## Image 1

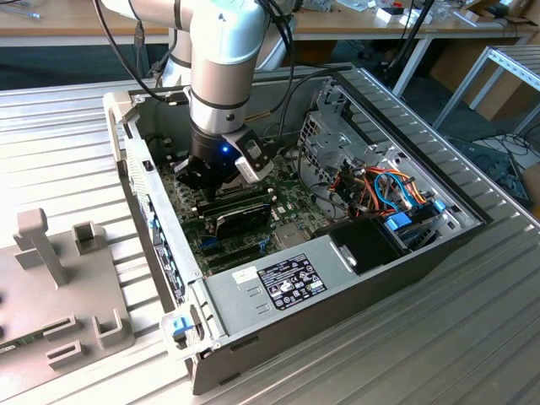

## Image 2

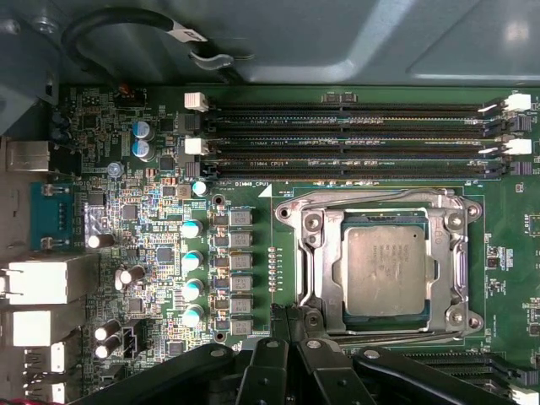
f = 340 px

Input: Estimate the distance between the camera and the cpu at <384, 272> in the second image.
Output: Around 0.160 metres.
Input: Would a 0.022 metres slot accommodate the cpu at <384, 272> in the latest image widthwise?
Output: nope
